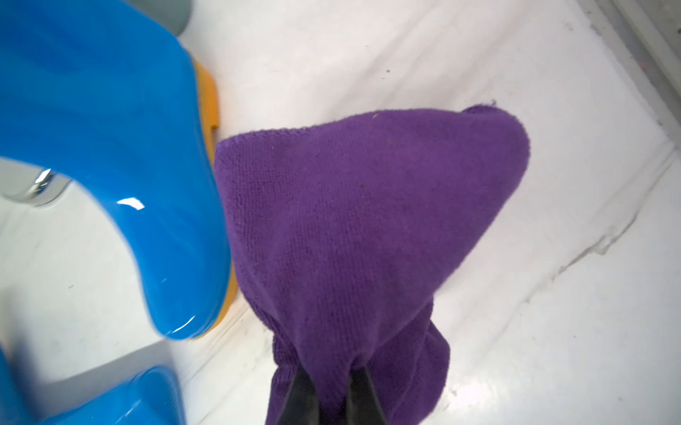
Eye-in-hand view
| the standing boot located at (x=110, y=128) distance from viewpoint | 5.9 in. |
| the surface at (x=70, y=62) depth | 5.6 in. |
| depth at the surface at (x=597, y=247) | 5.7 in. |
